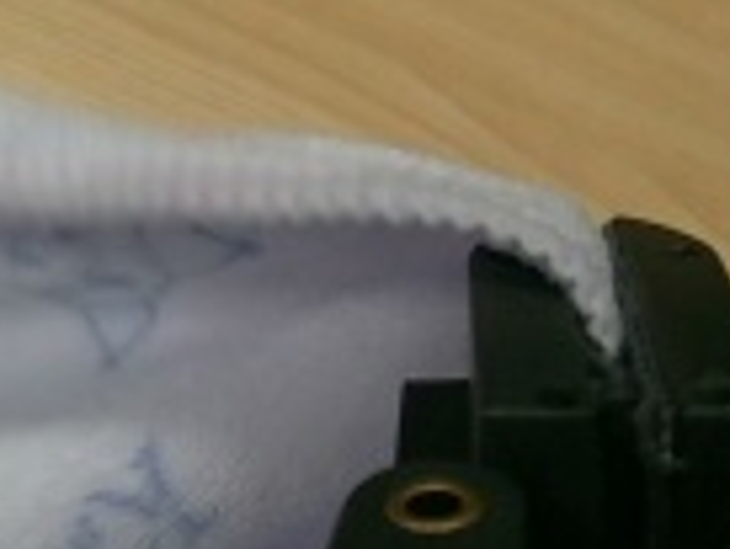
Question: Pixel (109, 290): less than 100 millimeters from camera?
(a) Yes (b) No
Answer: (b)

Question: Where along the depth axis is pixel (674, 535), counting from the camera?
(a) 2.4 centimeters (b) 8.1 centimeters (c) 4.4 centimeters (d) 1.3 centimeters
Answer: (b)

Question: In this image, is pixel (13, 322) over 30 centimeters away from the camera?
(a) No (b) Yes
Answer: (a)

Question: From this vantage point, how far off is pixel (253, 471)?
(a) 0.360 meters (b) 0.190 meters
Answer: (b)

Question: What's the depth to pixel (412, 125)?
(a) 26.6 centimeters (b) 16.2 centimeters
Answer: (a)

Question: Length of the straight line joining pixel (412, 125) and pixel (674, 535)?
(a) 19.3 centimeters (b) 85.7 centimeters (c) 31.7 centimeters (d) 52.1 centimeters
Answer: (a)

